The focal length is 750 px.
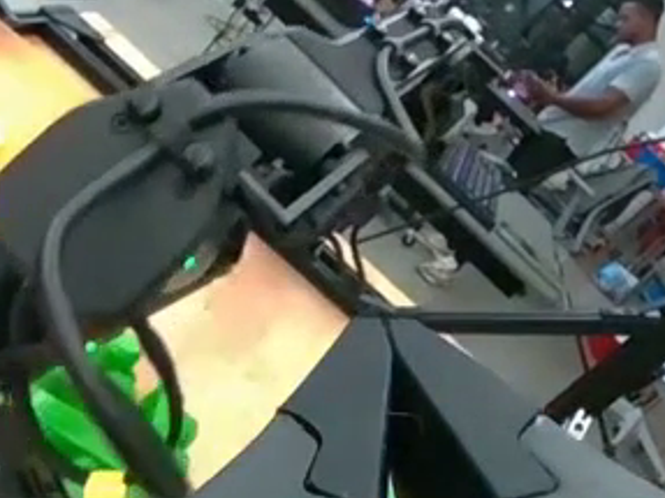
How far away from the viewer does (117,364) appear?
481mm

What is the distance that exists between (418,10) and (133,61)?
21.17 inches

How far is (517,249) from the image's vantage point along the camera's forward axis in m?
1.341

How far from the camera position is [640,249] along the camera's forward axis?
16.744 ft

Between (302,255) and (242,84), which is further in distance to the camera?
(302,255)

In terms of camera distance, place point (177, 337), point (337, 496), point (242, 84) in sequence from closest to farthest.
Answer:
1. point (337, 496)
2. point (242, 84)
3. point (177, 337)

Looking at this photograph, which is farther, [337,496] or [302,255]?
[302,255]

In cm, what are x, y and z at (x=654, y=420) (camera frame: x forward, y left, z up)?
(380.2, -160.8, -85.6)

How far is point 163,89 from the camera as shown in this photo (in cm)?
23.5

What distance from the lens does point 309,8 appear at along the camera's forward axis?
4.185 ft

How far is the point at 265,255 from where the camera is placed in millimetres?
803

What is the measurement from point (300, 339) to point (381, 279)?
25.2 centimetres

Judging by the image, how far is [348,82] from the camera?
0.316 metres

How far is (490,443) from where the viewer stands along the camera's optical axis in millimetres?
69

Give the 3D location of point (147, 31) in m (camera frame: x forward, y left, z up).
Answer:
(3.535, 0.887, 1.041)

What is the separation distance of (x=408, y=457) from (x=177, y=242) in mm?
154

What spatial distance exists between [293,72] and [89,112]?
91 millimetres

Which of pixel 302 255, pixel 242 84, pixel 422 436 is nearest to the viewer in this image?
pixel 422 436

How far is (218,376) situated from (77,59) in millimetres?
408

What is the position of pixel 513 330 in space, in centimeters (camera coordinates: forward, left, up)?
(83.9, -19.9, -8.9)

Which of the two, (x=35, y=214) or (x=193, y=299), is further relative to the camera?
(x=193, y=299)

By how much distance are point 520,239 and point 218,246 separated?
1200mm

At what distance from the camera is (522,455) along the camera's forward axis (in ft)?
0.220
